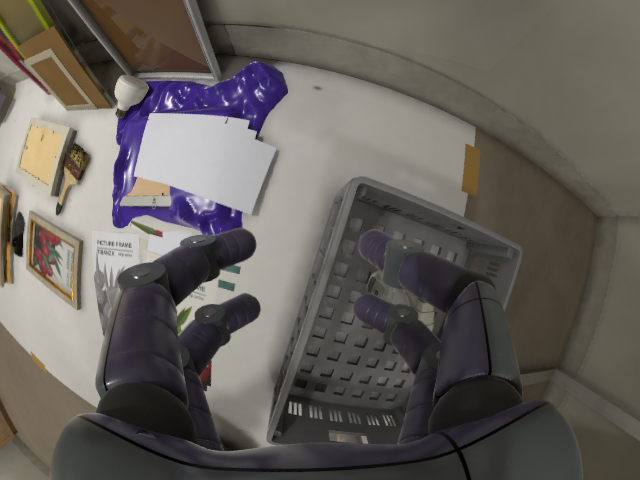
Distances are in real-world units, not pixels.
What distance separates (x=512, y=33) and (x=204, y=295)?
2.378ft

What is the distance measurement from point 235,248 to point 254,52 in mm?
523

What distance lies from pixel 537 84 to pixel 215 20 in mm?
607

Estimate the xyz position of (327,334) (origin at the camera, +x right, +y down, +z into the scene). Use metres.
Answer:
(0.016, 0.196, 0.492)

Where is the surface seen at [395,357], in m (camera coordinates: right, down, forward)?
(0.172, 0.268, 0.509)

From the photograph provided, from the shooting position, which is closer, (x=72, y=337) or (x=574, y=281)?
(x=72, y=337)

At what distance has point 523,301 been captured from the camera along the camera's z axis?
54.3 cm

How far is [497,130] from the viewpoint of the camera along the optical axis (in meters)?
0.462

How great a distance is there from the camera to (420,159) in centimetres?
48.8

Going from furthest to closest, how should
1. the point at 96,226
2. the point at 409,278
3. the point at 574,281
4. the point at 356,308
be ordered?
the point at 574,281 > the point at 96,226 > the point at 356,308 > the point at 409,278

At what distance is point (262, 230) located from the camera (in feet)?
1.571

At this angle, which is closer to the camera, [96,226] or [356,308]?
[356,308]

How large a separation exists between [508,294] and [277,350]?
0.476 m

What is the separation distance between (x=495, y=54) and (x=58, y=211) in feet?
3.445

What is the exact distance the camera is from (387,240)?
12.6 cm

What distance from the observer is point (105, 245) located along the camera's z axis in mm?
453

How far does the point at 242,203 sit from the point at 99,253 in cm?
42.2

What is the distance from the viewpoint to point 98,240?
45.0cm

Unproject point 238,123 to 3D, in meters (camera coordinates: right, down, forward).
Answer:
(-0.157, -0.224, 0.426)

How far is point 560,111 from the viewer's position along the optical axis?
0.277m

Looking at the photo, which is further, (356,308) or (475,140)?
(475,140)

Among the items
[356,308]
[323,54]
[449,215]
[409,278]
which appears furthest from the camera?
[323,54]

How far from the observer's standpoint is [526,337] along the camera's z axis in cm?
55.8
